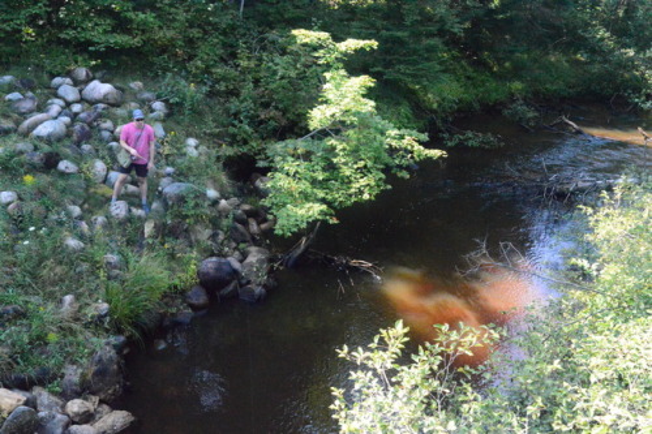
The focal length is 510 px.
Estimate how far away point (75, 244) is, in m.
7.09
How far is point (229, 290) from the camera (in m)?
8.12
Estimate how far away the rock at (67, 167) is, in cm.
813.3
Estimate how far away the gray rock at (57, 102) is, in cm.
909.4
